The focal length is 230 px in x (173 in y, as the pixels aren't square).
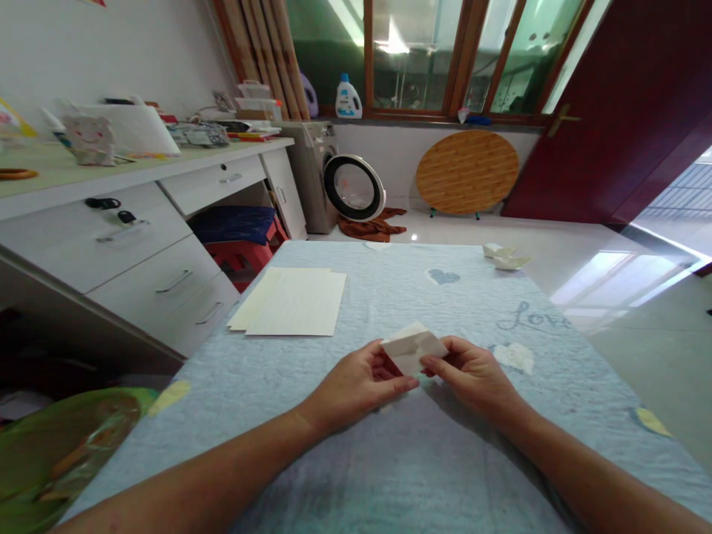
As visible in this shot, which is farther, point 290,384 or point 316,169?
point 316,169

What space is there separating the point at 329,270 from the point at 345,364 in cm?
29.8

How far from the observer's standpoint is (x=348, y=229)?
5.777 feet

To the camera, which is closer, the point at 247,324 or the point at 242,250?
the point at 247,324

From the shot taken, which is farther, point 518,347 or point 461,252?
point 461,252

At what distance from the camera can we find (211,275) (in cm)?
81.8

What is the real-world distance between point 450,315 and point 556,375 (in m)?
0.177

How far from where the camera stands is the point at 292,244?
25.49 inches

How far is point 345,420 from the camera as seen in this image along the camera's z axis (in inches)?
8.95

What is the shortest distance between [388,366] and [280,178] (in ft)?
3.914

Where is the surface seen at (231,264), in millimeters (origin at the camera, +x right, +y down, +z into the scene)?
(-684, -21, 1408)

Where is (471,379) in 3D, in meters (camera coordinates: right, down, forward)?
(0.121, 0.156, 0.228)

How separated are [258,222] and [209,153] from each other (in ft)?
0.961

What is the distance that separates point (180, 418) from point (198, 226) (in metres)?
0.831

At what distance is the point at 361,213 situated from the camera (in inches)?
56.60

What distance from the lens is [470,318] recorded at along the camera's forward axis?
0.387 m

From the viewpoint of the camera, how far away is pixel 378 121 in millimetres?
1625

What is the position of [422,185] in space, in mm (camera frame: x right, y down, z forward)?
(551, -896, 1831)

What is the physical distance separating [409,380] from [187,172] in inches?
32.30

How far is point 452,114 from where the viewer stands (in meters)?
1.589

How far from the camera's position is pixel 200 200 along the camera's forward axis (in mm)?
719

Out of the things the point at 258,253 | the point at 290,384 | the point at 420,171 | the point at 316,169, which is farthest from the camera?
the point at 420,171

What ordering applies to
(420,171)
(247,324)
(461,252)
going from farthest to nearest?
1. (420,171)
2. (461,252)
3. (247,324)
